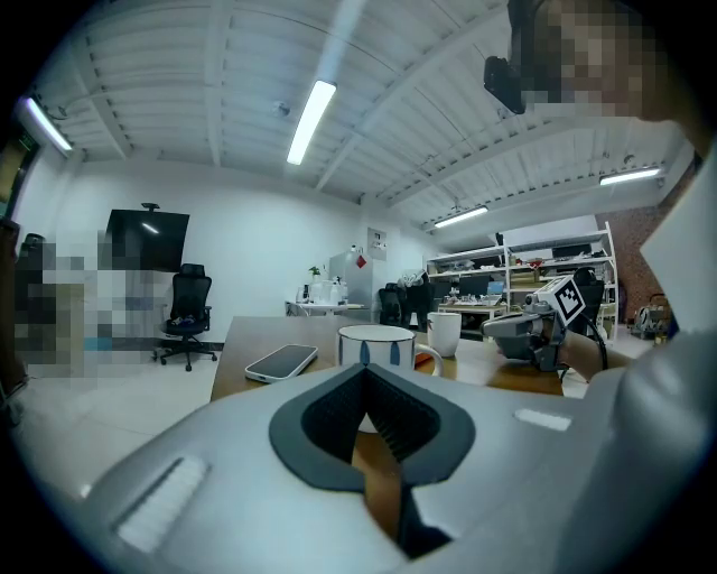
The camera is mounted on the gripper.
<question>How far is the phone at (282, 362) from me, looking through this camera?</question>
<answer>~25.3 centimeters</answer>
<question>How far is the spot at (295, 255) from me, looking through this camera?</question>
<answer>~256.3 centimeters</answer>
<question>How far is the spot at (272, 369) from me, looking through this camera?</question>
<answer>~22.5 centimeters</answer>
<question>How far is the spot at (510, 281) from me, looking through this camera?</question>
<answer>~258.8 centimeters</answer>
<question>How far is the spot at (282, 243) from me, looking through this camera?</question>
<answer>~246.7 centimeters</answer>
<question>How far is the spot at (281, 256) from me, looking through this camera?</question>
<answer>~245.1 centimeters</answer>
